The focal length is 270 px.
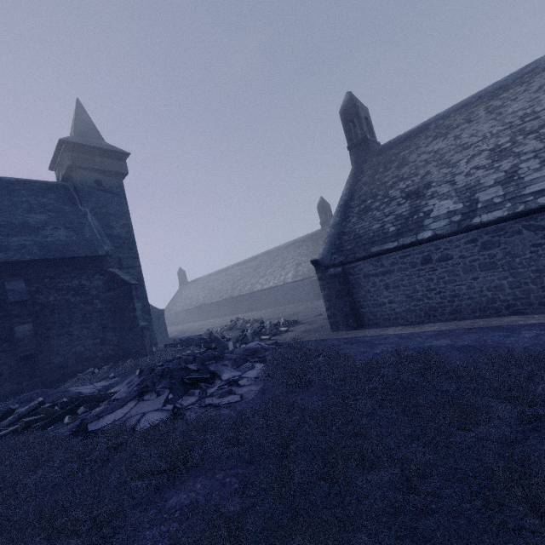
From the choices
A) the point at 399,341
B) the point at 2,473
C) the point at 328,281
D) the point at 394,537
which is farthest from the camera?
the point at 328,281

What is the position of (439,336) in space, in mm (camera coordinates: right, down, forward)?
(4733, 1818, 7707)

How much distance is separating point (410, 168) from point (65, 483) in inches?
592

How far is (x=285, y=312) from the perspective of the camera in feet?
88.8

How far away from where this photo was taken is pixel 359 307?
1131cm

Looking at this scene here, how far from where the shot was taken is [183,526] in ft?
10.4

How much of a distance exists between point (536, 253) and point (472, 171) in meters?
3.79

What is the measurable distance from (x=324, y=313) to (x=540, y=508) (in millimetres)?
16516

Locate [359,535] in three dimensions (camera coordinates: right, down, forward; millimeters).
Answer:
(717, 2158, 2238)

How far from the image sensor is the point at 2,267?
13.4m

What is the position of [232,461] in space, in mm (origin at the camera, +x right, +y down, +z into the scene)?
(-623, 2917, 4195)

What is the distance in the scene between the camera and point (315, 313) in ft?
65.2

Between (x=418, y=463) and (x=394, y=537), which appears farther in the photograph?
(x=418, y=463)

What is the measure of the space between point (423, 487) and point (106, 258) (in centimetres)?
1857

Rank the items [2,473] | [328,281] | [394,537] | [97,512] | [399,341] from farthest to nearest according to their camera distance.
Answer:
1. [328,281]
2. [399,341]
3. [2,473]
4. [97,512]
5. [394,537]

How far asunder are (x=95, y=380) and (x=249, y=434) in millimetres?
12947

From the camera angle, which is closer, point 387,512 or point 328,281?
point 387,512

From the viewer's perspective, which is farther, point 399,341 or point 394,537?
point 399,341

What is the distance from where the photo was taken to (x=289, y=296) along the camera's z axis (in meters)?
35.1

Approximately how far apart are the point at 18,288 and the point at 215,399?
12998mm

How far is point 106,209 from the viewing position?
19.6 metres

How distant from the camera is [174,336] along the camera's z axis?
101ft

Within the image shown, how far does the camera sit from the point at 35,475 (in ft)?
14.9
